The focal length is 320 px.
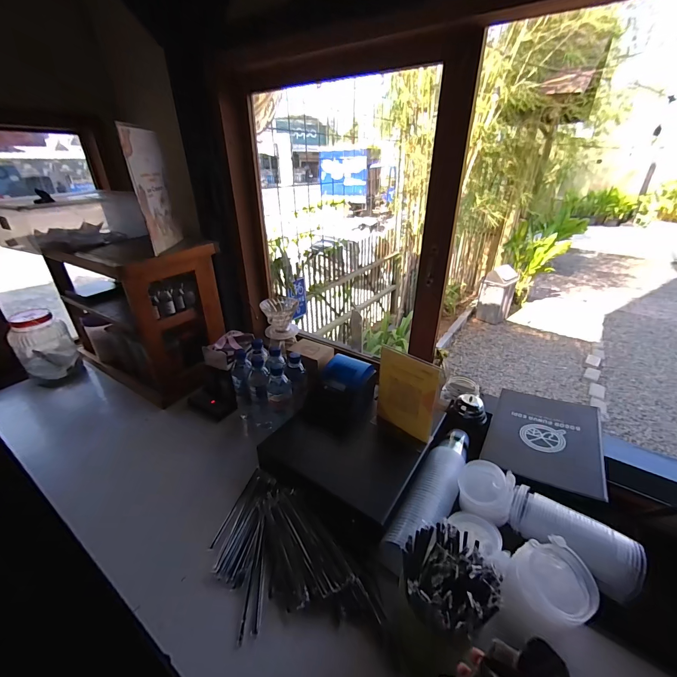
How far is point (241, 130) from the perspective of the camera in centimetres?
94.3

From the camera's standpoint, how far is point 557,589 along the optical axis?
1.547ft

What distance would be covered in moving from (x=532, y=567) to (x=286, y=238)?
99.19 inches

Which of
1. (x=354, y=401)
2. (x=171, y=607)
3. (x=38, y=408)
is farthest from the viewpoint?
(x=38, y=408)

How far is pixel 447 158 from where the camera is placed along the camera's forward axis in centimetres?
71.3

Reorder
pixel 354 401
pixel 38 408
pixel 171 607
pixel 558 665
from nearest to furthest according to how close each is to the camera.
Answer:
pixel 558 665, pixel 171 607, pixel 354 401, pixel 38 408

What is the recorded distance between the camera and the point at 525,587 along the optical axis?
475mm

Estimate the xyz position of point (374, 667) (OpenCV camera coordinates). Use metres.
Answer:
(0.055, 0.498, 0.484)

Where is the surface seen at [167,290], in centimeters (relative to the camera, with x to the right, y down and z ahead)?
(-49.6, -13.8, 93.0)

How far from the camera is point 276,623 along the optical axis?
526 mm

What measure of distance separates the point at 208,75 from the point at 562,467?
130.3 cm

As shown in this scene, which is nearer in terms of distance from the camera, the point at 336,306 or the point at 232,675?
the point at 232,675

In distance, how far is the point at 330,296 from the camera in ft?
9.088

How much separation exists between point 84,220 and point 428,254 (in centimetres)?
105.9

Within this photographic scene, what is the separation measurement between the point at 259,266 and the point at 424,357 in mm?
666

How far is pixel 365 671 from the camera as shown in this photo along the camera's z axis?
48.1 cm

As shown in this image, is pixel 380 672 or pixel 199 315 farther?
pixel 199 315

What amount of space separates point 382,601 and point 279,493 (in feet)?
0.916

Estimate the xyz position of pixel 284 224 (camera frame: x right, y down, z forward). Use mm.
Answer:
(-434, -908, 2554)

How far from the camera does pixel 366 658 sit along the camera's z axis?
0.492 meters

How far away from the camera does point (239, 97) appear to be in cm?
89.5

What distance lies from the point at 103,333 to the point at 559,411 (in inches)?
56.57

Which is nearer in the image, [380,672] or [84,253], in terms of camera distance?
[380,672]
